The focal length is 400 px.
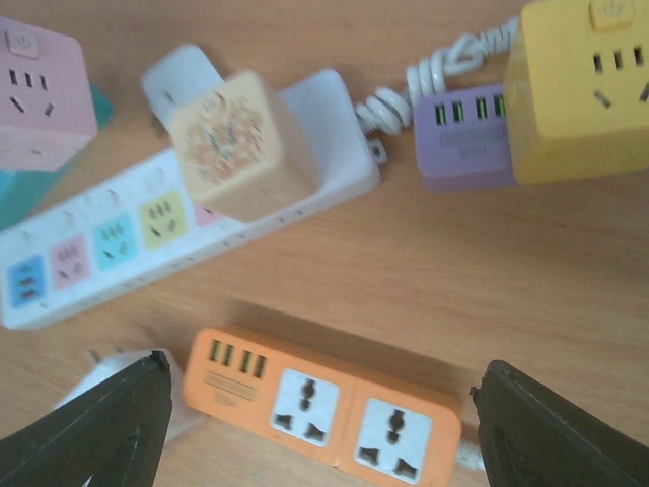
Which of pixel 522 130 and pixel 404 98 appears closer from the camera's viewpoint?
pixel 522 130

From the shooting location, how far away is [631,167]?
0.176 metres

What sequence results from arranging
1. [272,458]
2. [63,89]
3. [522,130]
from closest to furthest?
[522,130], [63,89], [272,458]

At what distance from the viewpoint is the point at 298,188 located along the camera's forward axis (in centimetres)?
21.2

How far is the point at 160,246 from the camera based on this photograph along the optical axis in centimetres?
26.5

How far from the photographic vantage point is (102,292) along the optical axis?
28.0cm

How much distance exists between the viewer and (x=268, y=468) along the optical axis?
0.811 feet

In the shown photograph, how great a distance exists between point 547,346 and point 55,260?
0.330 m

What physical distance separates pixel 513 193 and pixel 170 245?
21.6 cm

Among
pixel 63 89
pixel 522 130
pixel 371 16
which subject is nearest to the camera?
pixel 522 130

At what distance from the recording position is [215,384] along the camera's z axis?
23.4cm

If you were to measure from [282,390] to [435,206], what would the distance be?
0.140 m

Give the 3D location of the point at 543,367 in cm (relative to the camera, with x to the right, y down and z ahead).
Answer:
(11.9, 6.8, 21.2)

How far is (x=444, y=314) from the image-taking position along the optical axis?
0.761 feet

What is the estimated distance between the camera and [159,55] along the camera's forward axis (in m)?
0.336

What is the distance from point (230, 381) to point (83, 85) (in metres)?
0.187

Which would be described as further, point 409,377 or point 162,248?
point 162,248

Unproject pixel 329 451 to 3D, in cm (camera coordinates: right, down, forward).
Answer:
(0.4, 11.1, 20.8)

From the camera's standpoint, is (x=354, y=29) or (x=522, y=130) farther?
(x=354, y=29)

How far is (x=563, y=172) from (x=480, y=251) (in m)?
0.066

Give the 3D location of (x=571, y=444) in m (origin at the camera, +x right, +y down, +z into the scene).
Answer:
(0.039, 0.032, 0.062)

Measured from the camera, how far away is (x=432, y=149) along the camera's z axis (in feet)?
0.725
